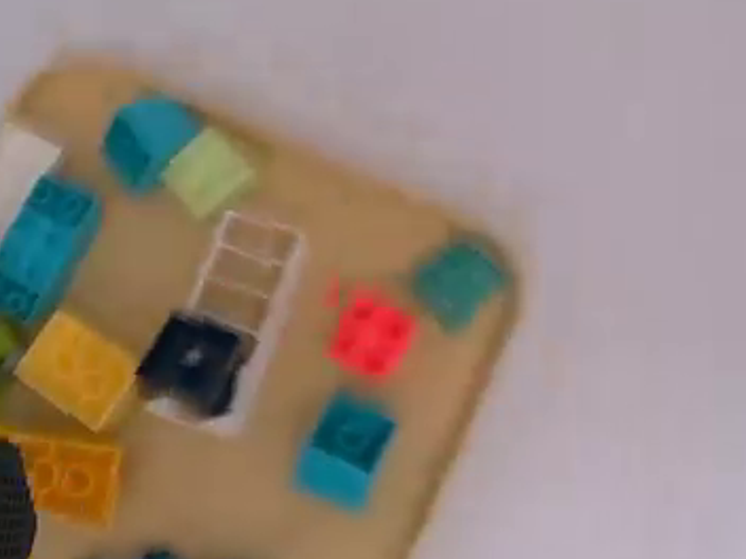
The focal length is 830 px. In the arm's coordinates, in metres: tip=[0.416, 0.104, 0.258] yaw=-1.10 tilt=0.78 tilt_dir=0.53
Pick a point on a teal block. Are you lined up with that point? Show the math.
Teal block: at (346, 449)
Where the gripper would land, going straight down: (469, 462)
Gap right in the picture ≈ -0.051 m
Gap up in the picture ≈ 0.006 m
Picture right, in the arm's axes = (cos(yaw), sin(yaw)) = (cos(-1.10), sin(-1.10)) = (0.454, -0.891)
Picture up, in the arm's axes = (-sin(yaw), cos(yaw)) = (0.891, 0.454)
Move = gap right · picture right + gap up · picture up = -0.051 · (0.454, -0.891) + 0.006 · (0.891, 0.454) = (-0.018, 0.048) m
Target = tip + move = (0.416, 0.104) + (-0.018, 0.048) = (0.398, 0.152) m
Length of the move = √((-0.018)² + 0.048²) = 0.051 m
Lined up (within 0.02 m)? 0.051 ≥ 0.02, so no
